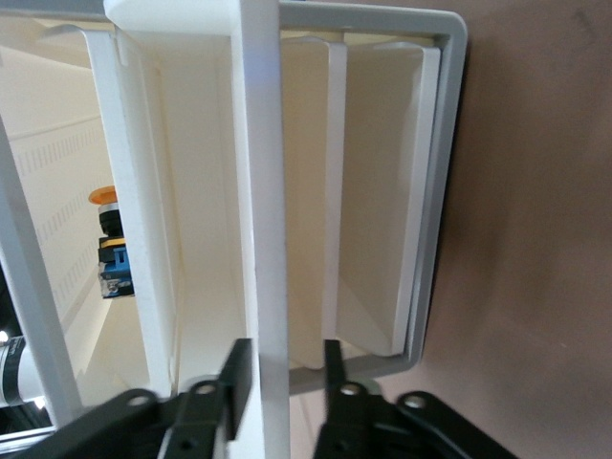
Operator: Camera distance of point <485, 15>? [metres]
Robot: 0.228 metres
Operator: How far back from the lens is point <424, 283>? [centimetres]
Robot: 30.3 centimetres
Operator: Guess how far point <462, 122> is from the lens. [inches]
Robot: 10.1 inches
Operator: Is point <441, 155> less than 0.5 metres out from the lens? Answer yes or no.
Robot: Yes
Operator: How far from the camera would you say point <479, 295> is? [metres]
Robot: 0.251 metres
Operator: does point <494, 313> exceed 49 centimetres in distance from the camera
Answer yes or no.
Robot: No
